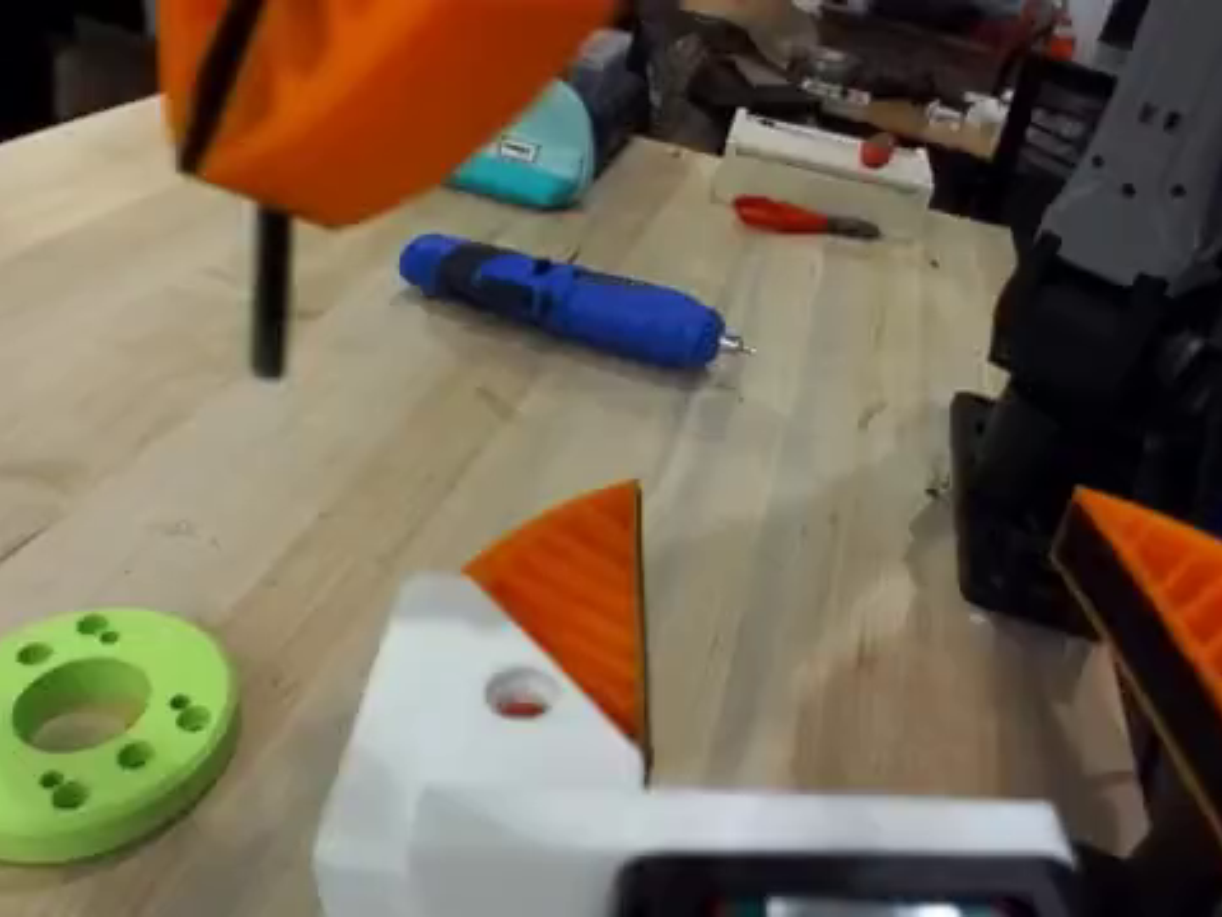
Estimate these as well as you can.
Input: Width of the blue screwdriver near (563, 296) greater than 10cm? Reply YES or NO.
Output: NO
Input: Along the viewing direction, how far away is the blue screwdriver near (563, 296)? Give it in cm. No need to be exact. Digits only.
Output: 56
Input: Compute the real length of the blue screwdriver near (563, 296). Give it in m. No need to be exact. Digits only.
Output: 0.22
